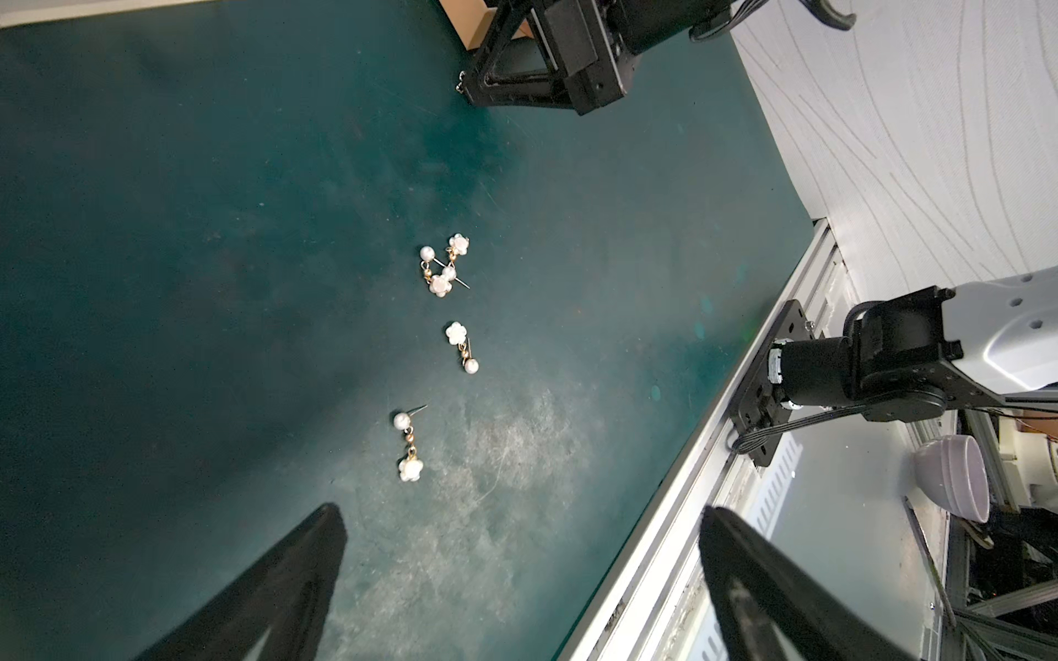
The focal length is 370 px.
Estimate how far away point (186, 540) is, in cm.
14.1
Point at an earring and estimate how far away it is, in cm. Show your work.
Location: (457, 331)
Endpoints: (452, 323), (473, 373)
Apparent size = √((473 − 452)² + (373 − 323)²) = 54 px
Physical size ≈ 2.9 cm
Distance = focal length × physical size / apparent size = 370 × 2.9 / 54 = 19.9 cm
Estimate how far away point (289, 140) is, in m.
0.180
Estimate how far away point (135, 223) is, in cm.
14.6
